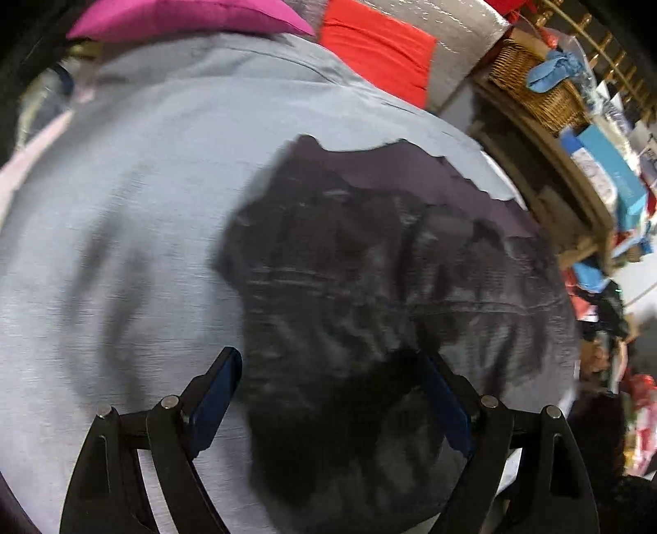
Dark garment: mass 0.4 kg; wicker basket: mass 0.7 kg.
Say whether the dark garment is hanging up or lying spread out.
The dark garment is lying spread out on the bed.

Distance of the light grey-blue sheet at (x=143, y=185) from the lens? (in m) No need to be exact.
0.15

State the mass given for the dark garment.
The dark garment's mass is given as 0.4 kg.

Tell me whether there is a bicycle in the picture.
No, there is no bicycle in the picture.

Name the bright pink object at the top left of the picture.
It is a pink pillow or cushion.

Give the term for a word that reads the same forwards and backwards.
Such a word is called a palindrome.

